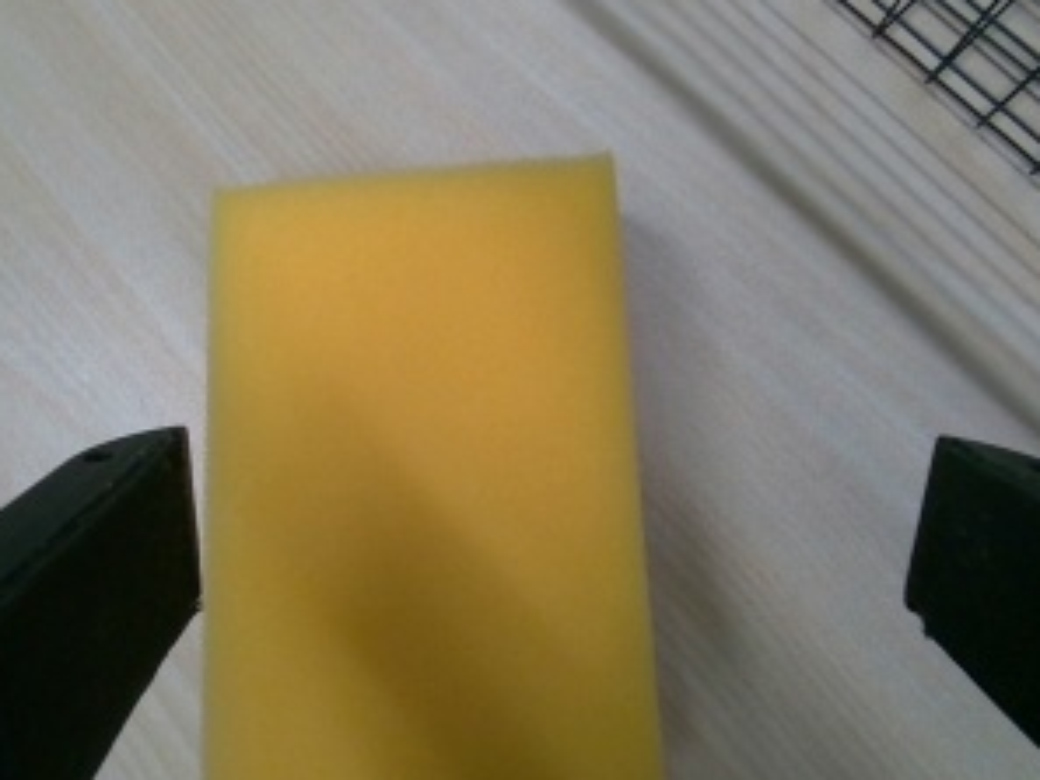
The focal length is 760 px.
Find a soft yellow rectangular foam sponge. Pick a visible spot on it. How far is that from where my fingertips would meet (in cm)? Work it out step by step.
Where the fingertips would meet: pixel (535, 442), depth: about 11.2 cm
Soft yellow rectangular foam sponge: pixel (432, 687), depth: about 11.1 cm
Ahead = object depth - fingertip depth = 11.1 - 11.2 = -0.1 cm
Right of the fingertips: about -1.5 cm
Down from the fingertips: about 3.6 cm
Distance = sqrt(ahead^2 + right^2 + down^2) = sqrt((-0.1)^2 + (-1.5)^2 + 3.6^2) = 3.9 cm
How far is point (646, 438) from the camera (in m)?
0.146
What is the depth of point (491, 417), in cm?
11.6
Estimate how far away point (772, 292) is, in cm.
14.7
